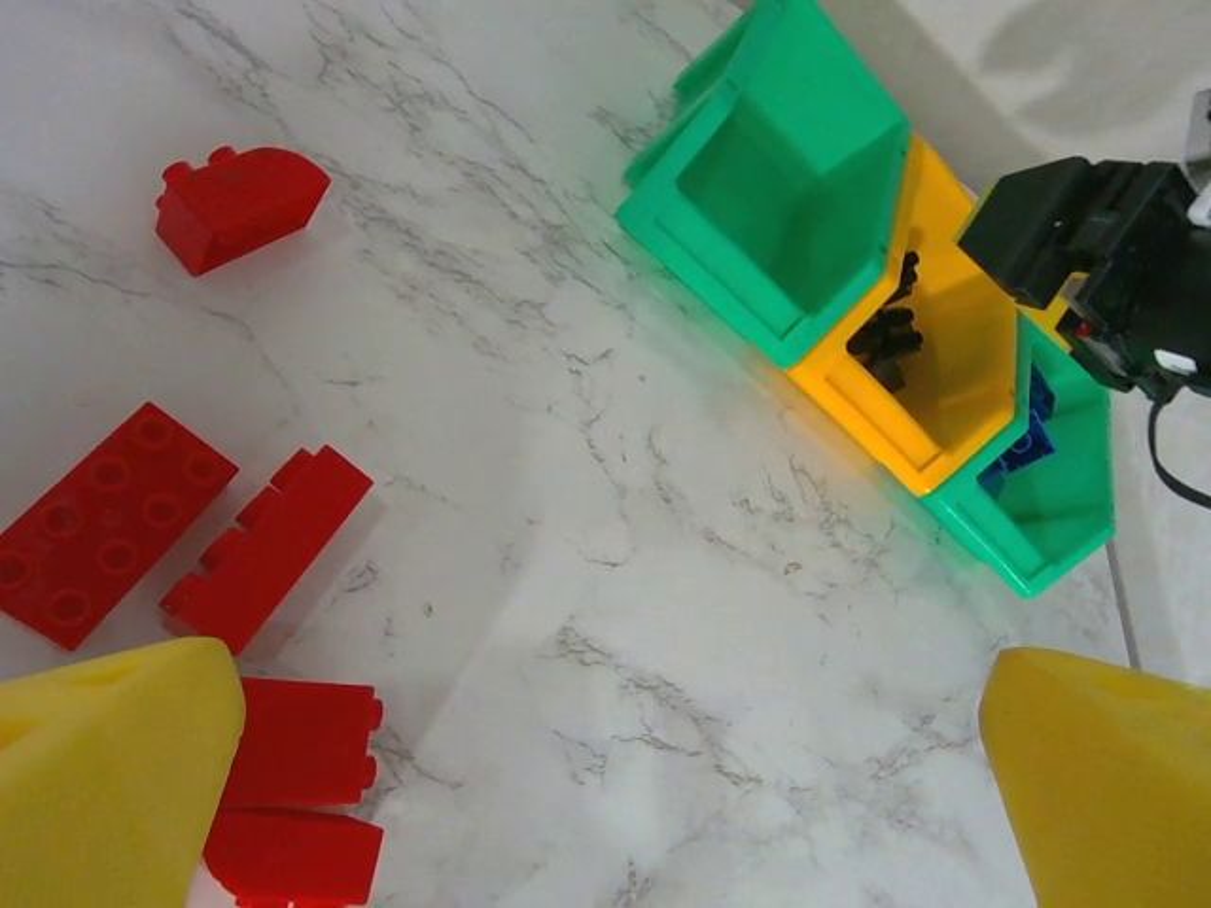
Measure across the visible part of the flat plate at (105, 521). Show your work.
Real size ≈ 3.1 cm
Opposite edges: (59, 482), (150, 568)
Size in the image = √((150 - 59)² + (568 - 482)²) = 125 px
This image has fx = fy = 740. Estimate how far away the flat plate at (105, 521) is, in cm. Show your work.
Depth = focal length × real size / size in the image = 740 × 3.1 / 125 = 18.4 cm
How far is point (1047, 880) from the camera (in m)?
0.086
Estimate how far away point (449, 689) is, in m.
0.260
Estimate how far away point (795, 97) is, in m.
0.440
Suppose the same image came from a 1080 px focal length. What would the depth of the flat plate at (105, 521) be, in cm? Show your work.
Depth = focal length × real size / size in the image = 1080 × 3.1 / 125 = 26.8 cm
